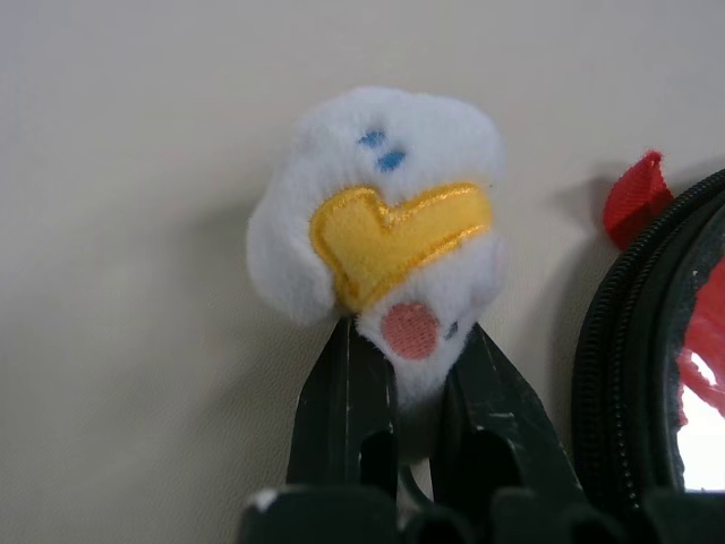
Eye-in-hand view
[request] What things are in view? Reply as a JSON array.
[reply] ["white plush toy", "black gripper", "black and red zippered case", "pale surface"]
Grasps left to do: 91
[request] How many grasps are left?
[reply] There are 91 grasps left to do.
[request] In three-dimensional space, how far apart are the small white plush toy @ 381,204 and the surface at 457,451?
[reply] 0.039 m
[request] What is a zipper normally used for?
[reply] Opening and closing a case.
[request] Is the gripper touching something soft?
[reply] Yes, the gripper is holding a soft, fuzzy item between its fingers.
